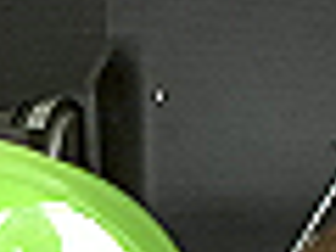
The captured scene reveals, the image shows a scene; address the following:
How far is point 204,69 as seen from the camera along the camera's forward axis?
0.42m

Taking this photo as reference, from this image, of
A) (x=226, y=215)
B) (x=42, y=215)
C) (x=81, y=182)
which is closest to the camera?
(x=81, y=182)

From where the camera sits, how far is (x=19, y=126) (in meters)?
0.36

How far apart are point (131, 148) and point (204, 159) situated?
0.06 m

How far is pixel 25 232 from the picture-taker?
15.9 centimetres

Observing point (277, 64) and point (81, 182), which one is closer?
point (81, 182)

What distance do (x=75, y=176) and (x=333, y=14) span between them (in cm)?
33.6

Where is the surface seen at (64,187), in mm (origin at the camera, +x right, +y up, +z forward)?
(-25, -15, 118)

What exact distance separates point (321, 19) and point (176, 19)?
11.3 cm

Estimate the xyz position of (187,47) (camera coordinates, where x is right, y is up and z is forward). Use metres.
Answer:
(0.015, 0.064, 0.426)

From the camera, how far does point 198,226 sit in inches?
15.67

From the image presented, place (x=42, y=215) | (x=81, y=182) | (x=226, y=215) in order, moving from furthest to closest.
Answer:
(x=226, y=215)
(x=42, y=215)
(x=81, y=182)

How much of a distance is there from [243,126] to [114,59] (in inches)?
4.83

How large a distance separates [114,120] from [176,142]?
56mm

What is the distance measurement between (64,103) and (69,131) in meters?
0.02

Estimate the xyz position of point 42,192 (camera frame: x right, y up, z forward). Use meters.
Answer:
(-0.036, -0.019, 0.141)

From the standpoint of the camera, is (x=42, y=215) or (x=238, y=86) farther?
(x=238, y=86)

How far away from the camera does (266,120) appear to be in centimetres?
40.5

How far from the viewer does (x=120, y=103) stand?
1.407 ft

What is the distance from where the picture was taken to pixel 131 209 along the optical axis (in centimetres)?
12.7

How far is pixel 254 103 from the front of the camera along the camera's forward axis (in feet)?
1.34

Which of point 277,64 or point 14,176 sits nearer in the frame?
point 14,176

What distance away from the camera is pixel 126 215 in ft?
0.40
